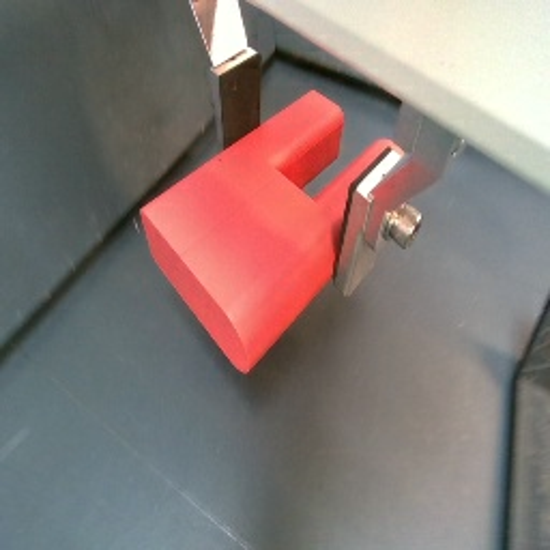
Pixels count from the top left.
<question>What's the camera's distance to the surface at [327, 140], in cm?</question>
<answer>About 18.6 cm</answer>
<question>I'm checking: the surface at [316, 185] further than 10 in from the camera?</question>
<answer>No</answer>
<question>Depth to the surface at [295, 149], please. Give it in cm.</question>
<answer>About 17.1 cm</answer>
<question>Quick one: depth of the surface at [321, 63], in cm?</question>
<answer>About 27.8 cm</answer>
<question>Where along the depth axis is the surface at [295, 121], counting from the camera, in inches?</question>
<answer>About 7.1 in</answer>
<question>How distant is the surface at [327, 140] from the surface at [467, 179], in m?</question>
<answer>About 0.110 m</answer>
